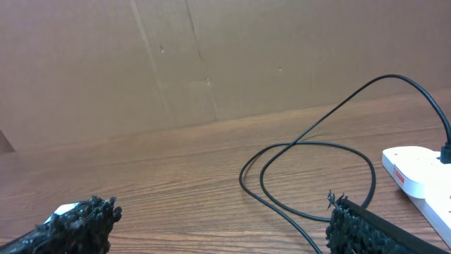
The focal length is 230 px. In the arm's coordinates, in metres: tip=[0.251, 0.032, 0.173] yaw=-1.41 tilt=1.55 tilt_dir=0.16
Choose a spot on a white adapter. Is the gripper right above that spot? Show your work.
White adapter: pixel (420, 173)
Where the gripper would land: below the image
Offset right in the image: about 0.203 m
Offset up in the image: about 0.143 m
Image right, in the arm's axes = (cos(yaw), sin(yaw)) = (cos(-1.41), sin(-1.41)) = (0.160, -0.987)
Image up, in the arm's axes = (-sin(yaw), cos(yaw)) = (0.987, 0.160)
Move = offset right * image right + offset up * image up = 0.203 * (0.160, -0.987) + 0.143 * (0.987, 0.160) = (0.174, -0.177) m
Goal = tip + move = (0.251, 0.032) + (0.174, -0.177) = (0.425, -0.145) m
Distance to move = sqrt(0.174^2 + (-0.177)^2) = 0.248 m
Lined up (within 0.02 m)? 0.248 >= 0.02, so no
